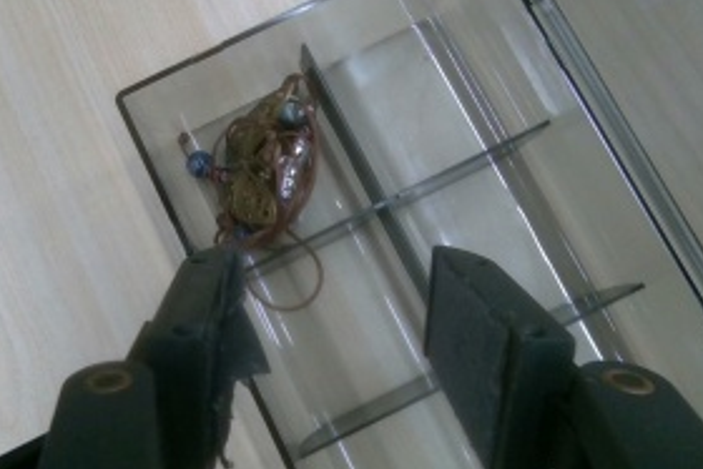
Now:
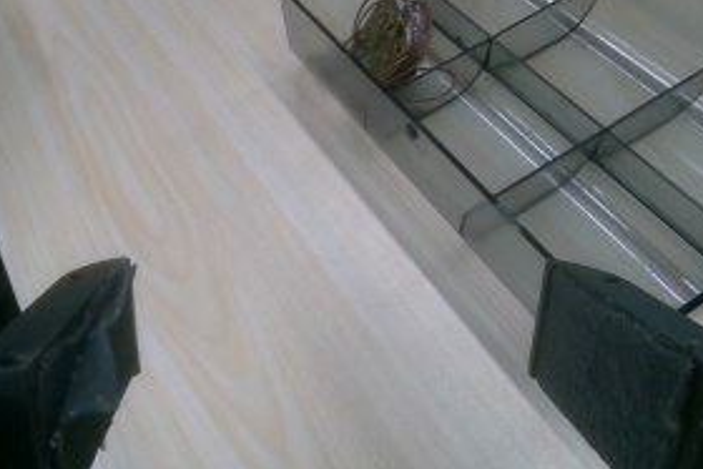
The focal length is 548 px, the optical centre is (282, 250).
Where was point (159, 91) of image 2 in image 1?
out of view
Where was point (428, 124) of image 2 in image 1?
[300, 268]
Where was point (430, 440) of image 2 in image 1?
out of view
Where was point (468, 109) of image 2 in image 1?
[349, 256]
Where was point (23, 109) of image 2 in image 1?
out of view
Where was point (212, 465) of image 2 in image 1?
out of view
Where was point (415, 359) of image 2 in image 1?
out of view
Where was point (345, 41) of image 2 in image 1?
[227, 111]
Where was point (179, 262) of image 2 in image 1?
[7, 404]
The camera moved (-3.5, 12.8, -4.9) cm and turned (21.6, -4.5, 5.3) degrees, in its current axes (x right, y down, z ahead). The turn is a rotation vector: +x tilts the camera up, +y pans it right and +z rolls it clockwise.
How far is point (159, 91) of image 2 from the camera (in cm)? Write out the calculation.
In image 1: out of view, so can't triangulate
Depth by eye ~ 26.5 cm
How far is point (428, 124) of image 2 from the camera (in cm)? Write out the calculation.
In image 1: (300, 268)
Lens distortion: small
Without the rotation = (300, 268) rotated by (-21.6, 4.5, -5.3) degrees = (359, 485)
Disparity in y = 485 - 124 = 361 px
Pixels from centre = 485 - 250 = 235 px
Depth = (focal length * move down - pixels from centre * move ahead) / disparity = (548 * 12.8 - 235 * (-4.9)) / 361 = (7014.4 - (-1151.5)) / 361 = 8165.9 / 361 = 22.6 cm
